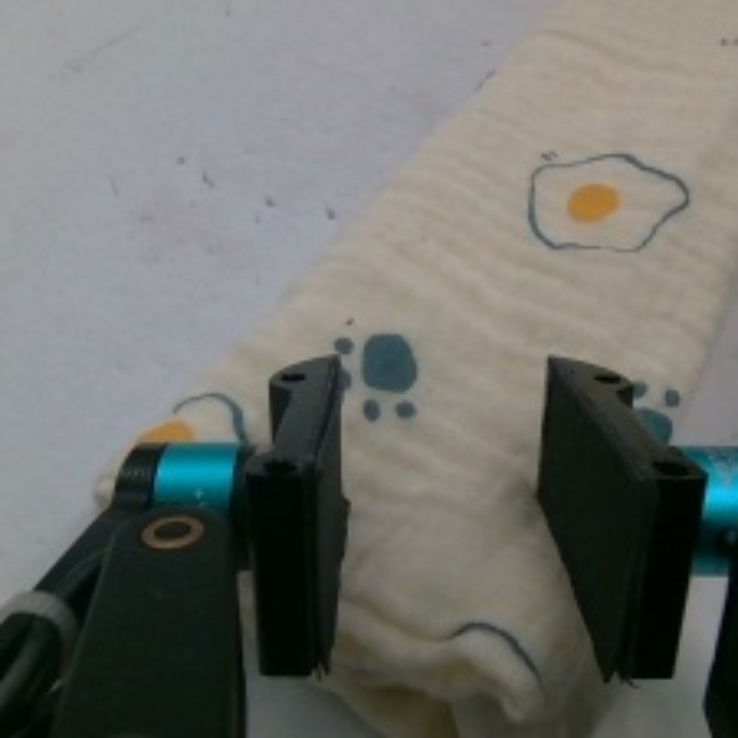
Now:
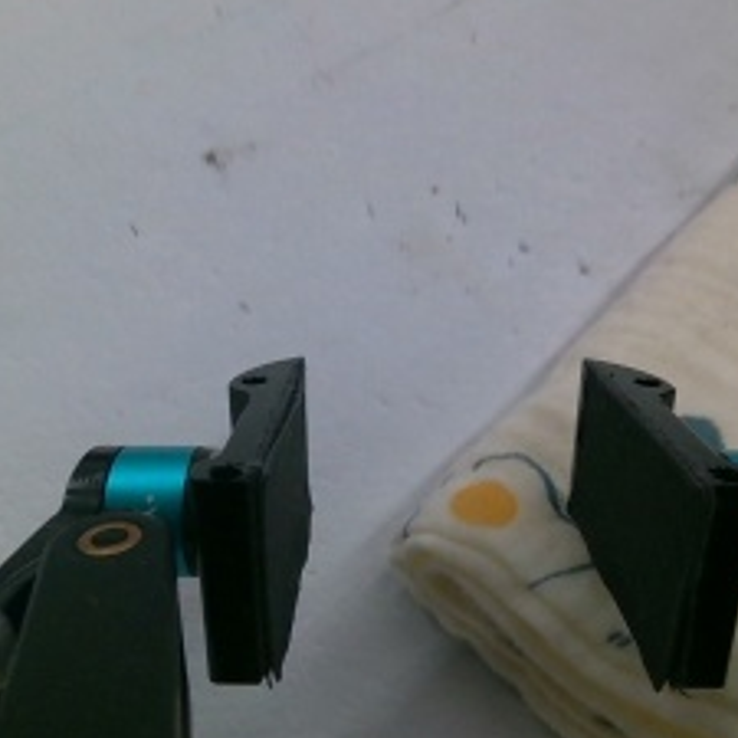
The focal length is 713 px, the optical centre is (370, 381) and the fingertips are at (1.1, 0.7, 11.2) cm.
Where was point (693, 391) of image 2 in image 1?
[389, 308]
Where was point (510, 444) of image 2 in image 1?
[209, 385]
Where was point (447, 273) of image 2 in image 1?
[190, 237]
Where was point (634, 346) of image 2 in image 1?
[333, 271]
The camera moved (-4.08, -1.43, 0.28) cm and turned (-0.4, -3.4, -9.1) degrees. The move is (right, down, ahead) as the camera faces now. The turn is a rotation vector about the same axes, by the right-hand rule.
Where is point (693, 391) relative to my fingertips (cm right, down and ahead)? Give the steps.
Same point in image 1: (389, 308)
Lens distortion: small
With the camera's turn undone = (389, 308) rotated by (0.4, 3.4, 9.1) degrees = (443, 310)
Shift in x = 443 - 693 = -250 px
Pixels from centre = 443 - 370 = 73 px
Depth = (focal length * move right - pixels from centre * move ahead) / shift = (713 * (-4.08) - 73 * 0.28) / (-250) = (-2909.04 - 20.44) / (-250) = -2929.48 / (-250) = 11.7 cm
Right of the camera = (x - centre x) * depth / focal length = (693 - 370) * 11.7 / 713 = 5.3 cm
Down from the camera = (y - centre y) * depth / focal length = (391 - 381) * 11.7 / 713 = 0.2 cm
From the fingertips = (right, down, depth) - fingertips = (5.3, 0.2, 11.7) - (1.1, 0.7, 11.2) = (4.2, -0.5, 0.5) cm
Between the fingers? maybe
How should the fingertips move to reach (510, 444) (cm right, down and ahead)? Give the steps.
Same point in image 1: (209, 385)
Lens distortion: small
With the camera's turn undone = (209, 385) rotated by (0.4, 3.4, 9.1) degrees = (255, 358)
Shift in x = 255 - 510 = -255 px
Pixels from centre = 255 - 370 = -115 px
Depth = (focal length * move right - pixels from centre * move ahead) / shift = (713 * (-4.08) - (-115) * 0.28) / (-255) = (-2909.04 - (-32.2)) / (-255) = -2876.84 / (-255) = 11.3 cm
Right of the camera = (x - centre x) * depth / focal length = (510 - 370) * 11.3 / 713 = 2.2 cm
Down from the camera = (y - centre y) * depth / focal length = (444 - 381) * 11.3 / 713 = 1.0 cm
From the fingertips = (right, down, depth) - fingertips = (2.2, 1.0, 11.3) - (1.1, 0.7, 11.2) = (1.1, 0.3, 0.1) cm
Between the fingers? yes
